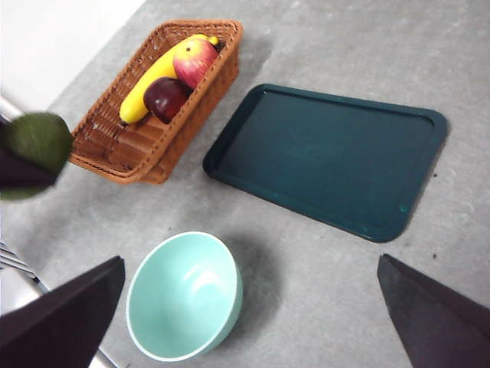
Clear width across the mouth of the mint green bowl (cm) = 11
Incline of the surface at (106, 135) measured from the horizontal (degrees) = 61
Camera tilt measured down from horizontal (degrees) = 51
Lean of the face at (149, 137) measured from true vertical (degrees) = 88
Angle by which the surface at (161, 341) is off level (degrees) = 65
